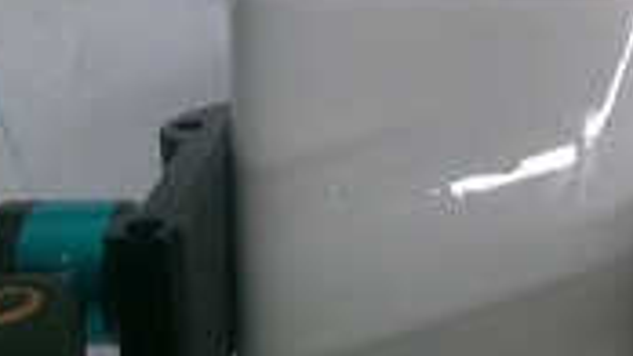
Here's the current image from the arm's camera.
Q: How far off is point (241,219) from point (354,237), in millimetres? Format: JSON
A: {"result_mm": 14}
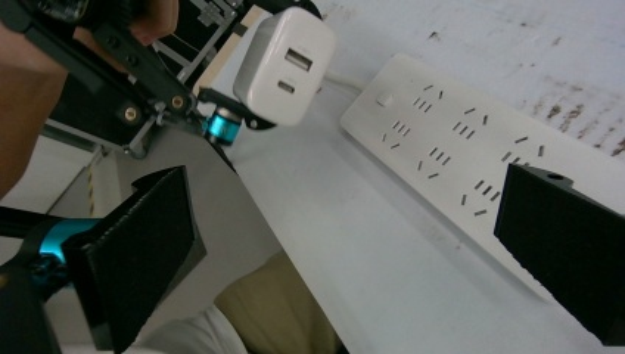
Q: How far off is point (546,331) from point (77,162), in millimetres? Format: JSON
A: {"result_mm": 3229}
